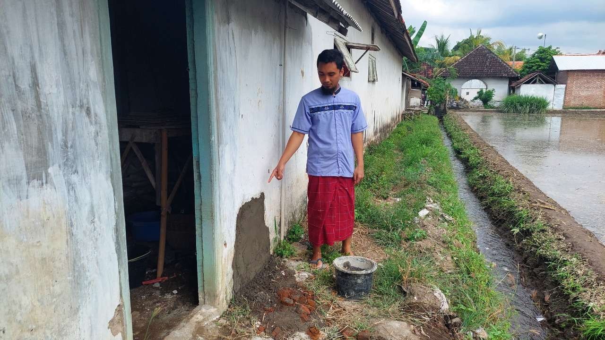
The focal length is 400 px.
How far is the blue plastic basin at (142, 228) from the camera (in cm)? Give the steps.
Edge pixels: (129, 225), (159, 225)
Physical span: about 28.4 cm
Span in pixels = 159 - 129 = 30 px
Distance from the camera = focal length * physical span / span in pixels = 400 * 28.4 / 30 = 378.7 cm
